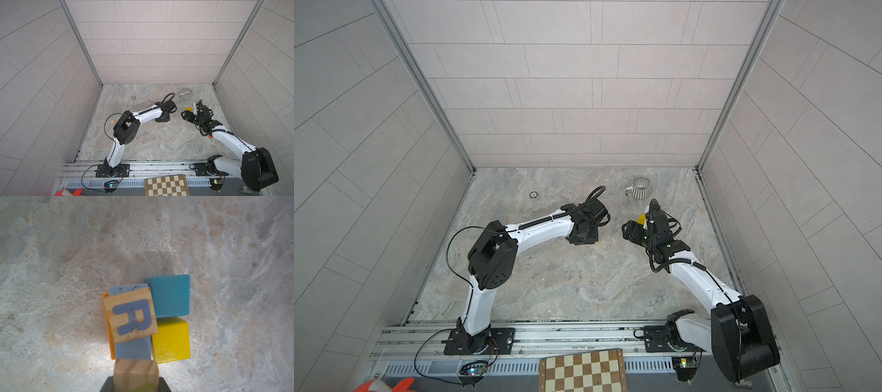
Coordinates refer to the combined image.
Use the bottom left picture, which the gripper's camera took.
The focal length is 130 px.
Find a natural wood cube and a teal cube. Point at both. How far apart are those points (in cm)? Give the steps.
Natural wood cube: at (135, 387), depth ≈ 8.2 cm
Teal cube: at (171, 295), depth ≈ 9.7 cm
Gap across the image ≈ 6.2 cm
Depth gap = 9.7 - 8.2 = 1.5 cm
Distance = √(gap across the image² + depth gap²) = √(6.2² + 1.5²) = 6.4 cm
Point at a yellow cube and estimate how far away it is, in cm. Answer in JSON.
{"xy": [171, 340], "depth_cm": 10.3}
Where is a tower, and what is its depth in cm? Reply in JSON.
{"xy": [132, 349], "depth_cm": 10.2}
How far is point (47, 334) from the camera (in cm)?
12.6
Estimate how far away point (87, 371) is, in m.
0.14
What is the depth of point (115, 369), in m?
0.08
